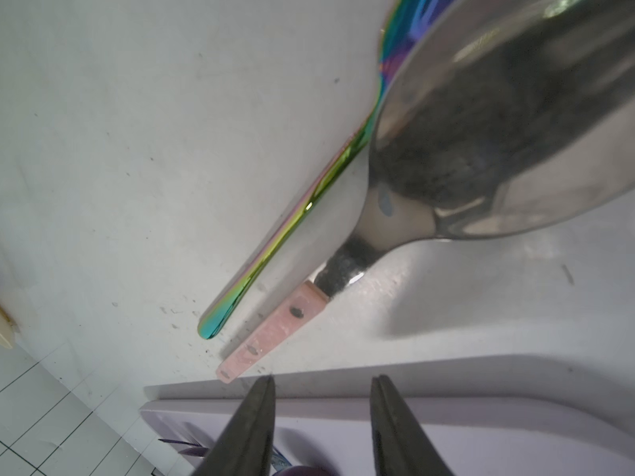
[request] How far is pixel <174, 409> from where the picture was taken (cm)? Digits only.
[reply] 24.6
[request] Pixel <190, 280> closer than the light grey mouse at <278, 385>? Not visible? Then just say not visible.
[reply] not visible
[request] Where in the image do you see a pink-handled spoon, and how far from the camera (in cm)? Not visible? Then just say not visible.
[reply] <489, 144>, 5.8 cm
